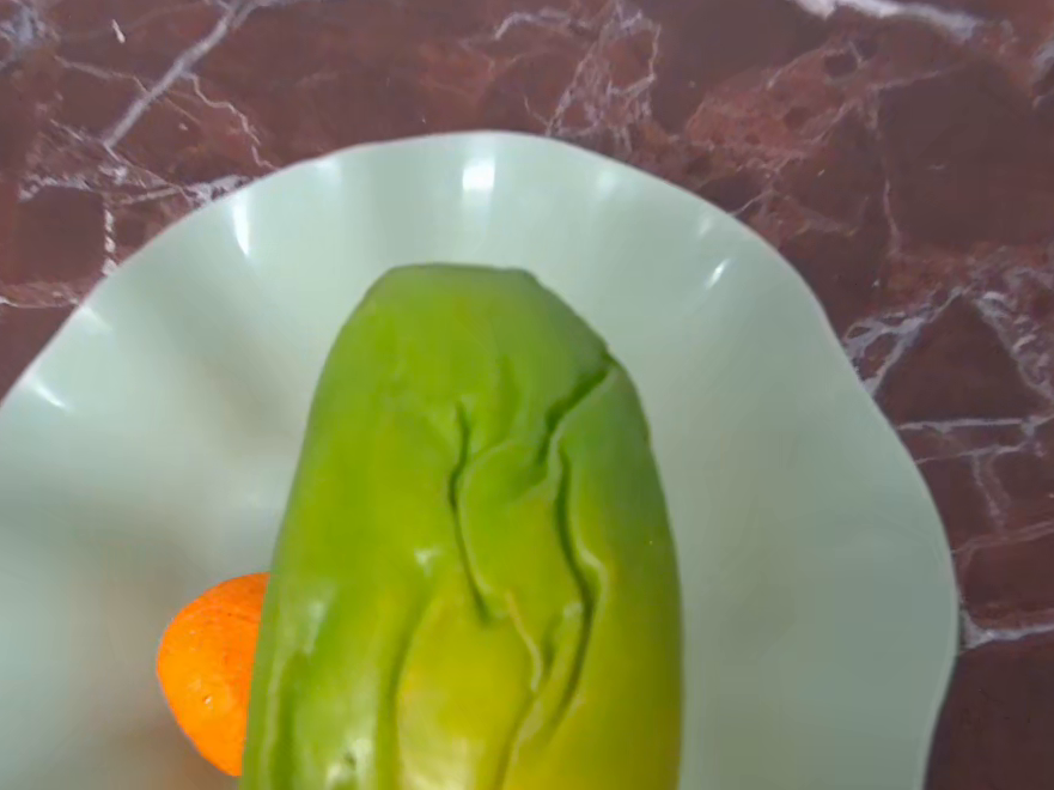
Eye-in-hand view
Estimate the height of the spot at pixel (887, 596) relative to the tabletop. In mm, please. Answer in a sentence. Relative to the tabletop, the height of the spot at pixel (887, 596) is 56mm.
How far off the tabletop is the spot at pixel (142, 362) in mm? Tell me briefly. The spot at pixel (142, 362) is 52mm above the tabletop.
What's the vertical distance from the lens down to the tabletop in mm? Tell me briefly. The camera is 238mm above the tabletop.
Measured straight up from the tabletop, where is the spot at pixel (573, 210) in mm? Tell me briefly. The spot at pixel (573, 210) is 57mm above the tabletop.
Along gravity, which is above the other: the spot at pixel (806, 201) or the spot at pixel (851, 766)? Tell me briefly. The one that's higher is the spot at pixel (851, 766).
